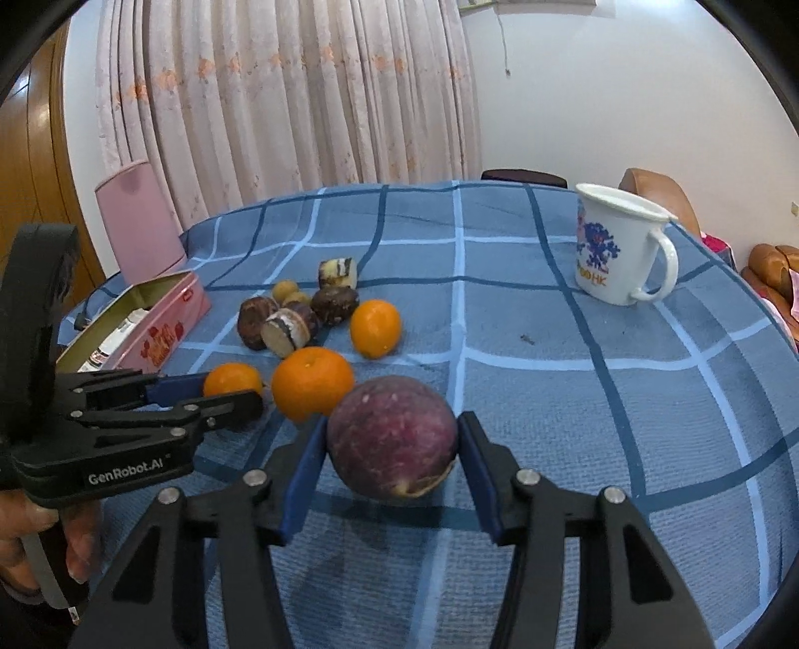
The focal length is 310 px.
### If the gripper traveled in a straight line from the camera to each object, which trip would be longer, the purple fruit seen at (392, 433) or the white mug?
The white mug.

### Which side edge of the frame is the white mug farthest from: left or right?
Left.

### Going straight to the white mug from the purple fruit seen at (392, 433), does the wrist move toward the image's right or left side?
Right.

